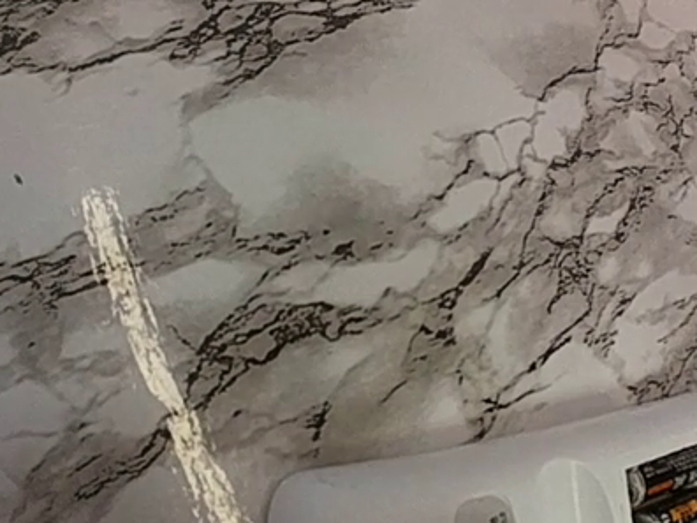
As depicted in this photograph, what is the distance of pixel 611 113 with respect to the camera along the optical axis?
174mm

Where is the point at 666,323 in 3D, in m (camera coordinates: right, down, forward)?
(0.093, 0.018, 0.157)

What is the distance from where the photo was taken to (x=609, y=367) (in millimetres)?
144

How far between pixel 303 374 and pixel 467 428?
0.127 feet

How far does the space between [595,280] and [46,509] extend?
0.140 m

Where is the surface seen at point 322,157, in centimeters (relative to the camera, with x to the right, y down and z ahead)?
(-0.6, -2.3, 13.1)

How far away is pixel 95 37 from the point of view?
0.119 meters

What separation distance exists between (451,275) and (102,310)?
7.5 centimetres

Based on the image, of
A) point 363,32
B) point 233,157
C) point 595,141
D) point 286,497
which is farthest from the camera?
point 595,141

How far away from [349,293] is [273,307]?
0.054 ft

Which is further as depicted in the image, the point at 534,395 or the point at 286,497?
the point at 534,395

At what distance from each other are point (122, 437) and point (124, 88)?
7.1 cm

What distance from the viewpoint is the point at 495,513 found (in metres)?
0.099

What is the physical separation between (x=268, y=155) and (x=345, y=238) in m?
0.024

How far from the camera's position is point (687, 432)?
125 mm

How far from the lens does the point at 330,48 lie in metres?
0.140

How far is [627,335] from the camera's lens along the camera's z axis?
150mm

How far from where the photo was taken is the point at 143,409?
0.336 feet

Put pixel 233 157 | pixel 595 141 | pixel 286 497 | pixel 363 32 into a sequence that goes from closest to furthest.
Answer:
pixel 286 497, pixel 233 157, pixel 363 32, pixel 595 141

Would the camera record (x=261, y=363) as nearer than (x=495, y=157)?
Yes

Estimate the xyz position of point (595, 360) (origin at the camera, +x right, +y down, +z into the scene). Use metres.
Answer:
(0.064, 0.025, 0.143)

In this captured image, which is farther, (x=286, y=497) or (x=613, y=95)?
(x=613, y=95)

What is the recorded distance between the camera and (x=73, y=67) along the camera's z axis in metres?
0.115
